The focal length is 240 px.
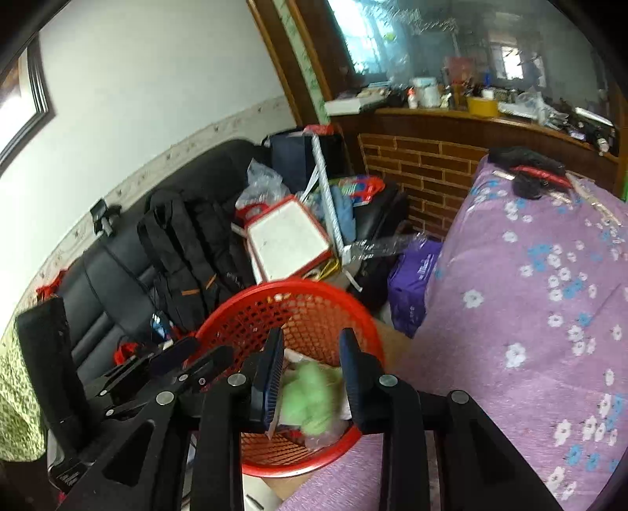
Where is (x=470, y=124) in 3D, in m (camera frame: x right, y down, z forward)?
(0.494, -0.453, 0.513)

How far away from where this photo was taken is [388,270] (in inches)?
33.29

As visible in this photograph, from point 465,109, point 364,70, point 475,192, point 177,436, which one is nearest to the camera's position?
point 177,436

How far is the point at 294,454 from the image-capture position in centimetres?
21.8

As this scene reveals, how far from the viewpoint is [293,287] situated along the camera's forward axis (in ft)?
0.866

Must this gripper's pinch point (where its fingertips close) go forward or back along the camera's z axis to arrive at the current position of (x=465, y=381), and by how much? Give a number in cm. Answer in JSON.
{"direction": "forward", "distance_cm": 3.6}

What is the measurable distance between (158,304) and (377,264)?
0.799 metres

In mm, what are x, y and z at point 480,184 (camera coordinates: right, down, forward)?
(331, -169, 359)

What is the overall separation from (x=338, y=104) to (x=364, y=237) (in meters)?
0.576

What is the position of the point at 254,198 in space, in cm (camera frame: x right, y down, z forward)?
(-22.2, -29.1, 91.2)

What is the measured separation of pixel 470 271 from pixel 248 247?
689mm

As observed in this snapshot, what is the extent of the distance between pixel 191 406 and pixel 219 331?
0.689 ft

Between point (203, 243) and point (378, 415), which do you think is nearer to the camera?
point (378, 415)

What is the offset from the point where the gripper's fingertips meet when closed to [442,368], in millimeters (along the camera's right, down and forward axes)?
(119, 51, 53)

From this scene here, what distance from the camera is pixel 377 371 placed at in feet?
0.284

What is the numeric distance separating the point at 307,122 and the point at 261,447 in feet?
4.425

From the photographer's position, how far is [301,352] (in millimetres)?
319

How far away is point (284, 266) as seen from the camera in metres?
0.687

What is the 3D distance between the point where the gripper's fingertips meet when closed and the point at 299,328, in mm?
174

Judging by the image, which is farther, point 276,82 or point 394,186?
point 276,82

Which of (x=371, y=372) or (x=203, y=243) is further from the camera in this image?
(x=203, y=243)

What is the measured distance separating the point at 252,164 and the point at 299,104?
19.73 inches

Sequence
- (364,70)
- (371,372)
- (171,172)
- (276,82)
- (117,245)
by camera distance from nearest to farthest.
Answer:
(371,372)
(117,245)
(364,70)
(171,172)
(276,82)

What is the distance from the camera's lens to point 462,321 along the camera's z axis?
0.205 metres

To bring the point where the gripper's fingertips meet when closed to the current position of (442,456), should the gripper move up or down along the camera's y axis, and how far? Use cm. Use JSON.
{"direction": "down", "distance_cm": 2.1}

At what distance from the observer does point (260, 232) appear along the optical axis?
2.635 feet

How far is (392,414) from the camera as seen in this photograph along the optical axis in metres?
0.061
